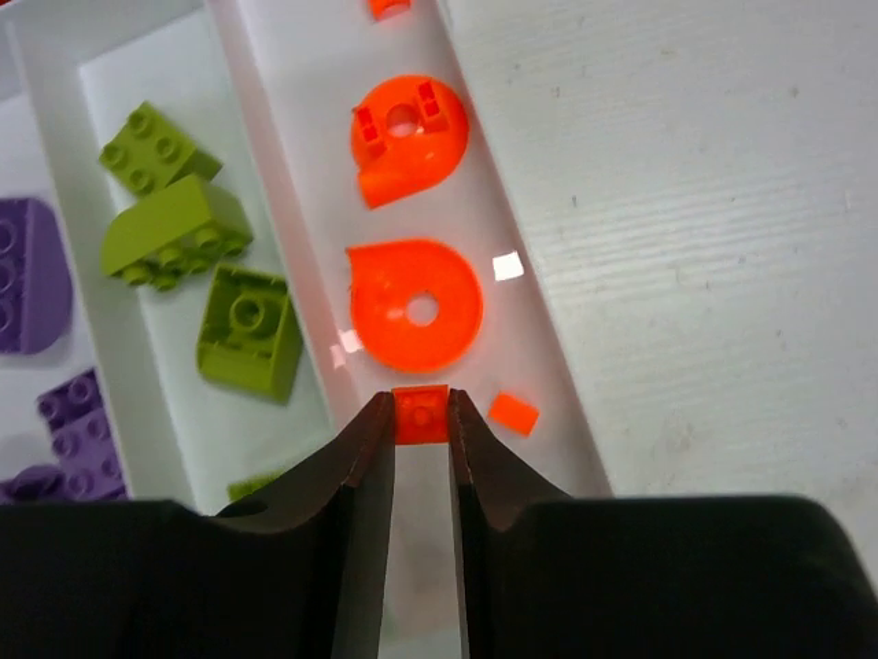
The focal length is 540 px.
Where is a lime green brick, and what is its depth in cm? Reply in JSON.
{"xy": [151, 154], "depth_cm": 20.9}
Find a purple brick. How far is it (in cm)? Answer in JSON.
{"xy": [34, 275], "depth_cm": 21.3}
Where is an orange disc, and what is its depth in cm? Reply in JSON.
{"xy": [394, 273], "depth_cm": 19.5}
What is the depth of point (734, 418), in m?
0.19
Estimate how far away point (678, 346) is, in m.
0.20
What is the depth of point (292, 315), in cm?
19.7
